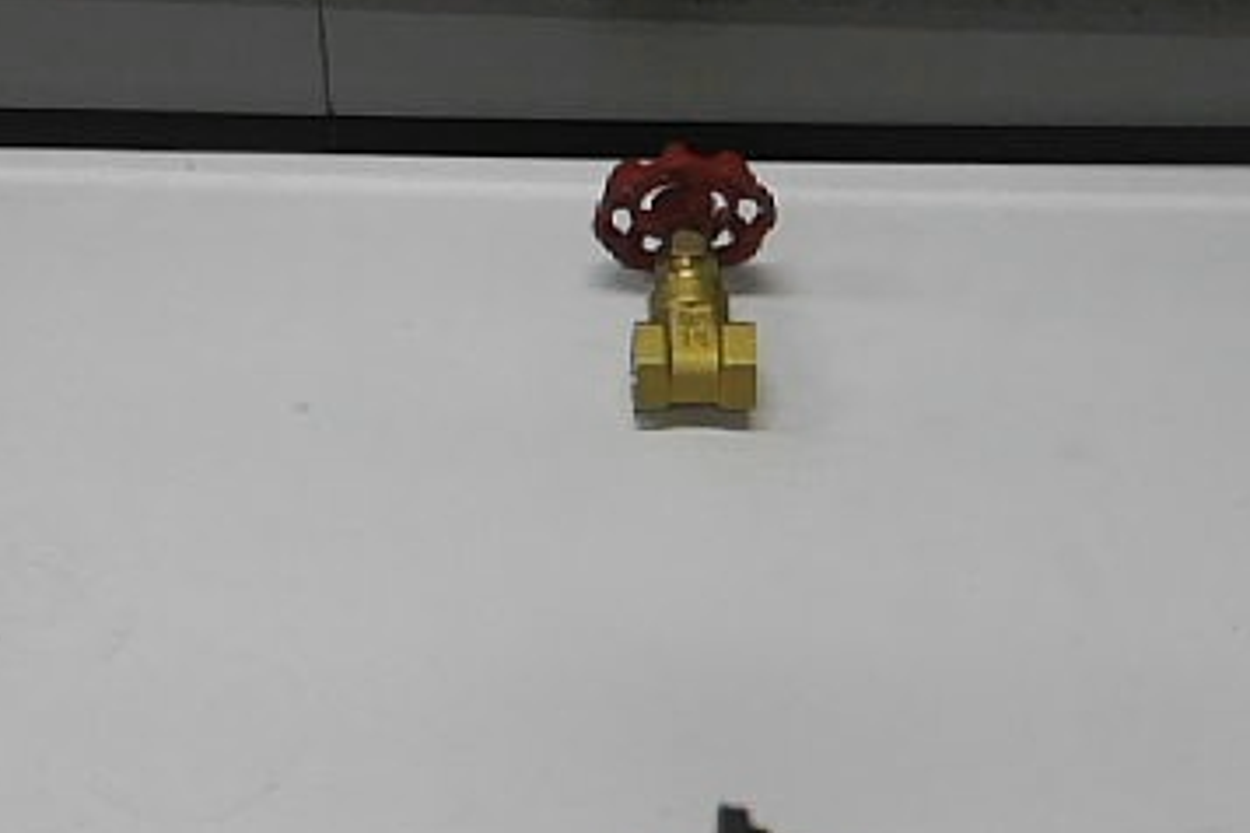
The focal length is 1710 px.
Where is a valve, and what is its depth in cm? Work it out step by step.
Pixel: (688, 215)
Endpoints: (686, 148), (686, 414)
Apparent size = 414 − 148 = 266 px
Actual size ≈ 7.5 cm
Depth = focal length × actual size / apparent size = 1710 × 7.5 / 266 = 48.2 cm
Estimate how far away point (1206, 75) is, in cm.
55.1
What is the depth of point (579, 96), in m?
0.545
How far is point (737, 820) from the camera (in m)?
0.382
